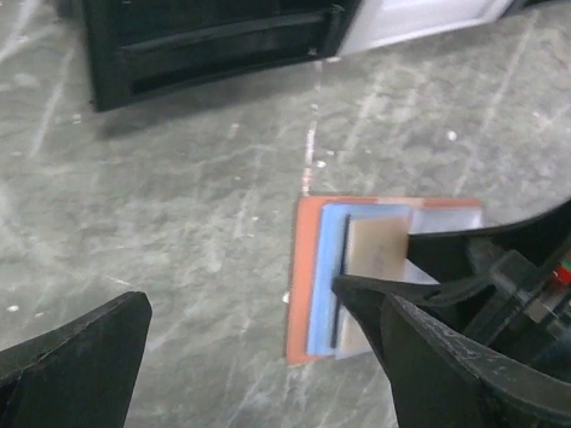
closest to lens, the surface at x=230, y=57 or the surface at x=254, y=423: the surface at x=230, y=57
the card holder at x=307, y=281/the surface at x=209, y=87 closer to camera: the surface at x=209, y=87
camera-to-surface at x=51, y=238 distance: 8.3 in
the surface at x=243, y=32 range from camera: 7.8 in
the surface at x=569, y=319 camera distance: 7.1 in
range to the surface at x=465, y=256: 11.2 in
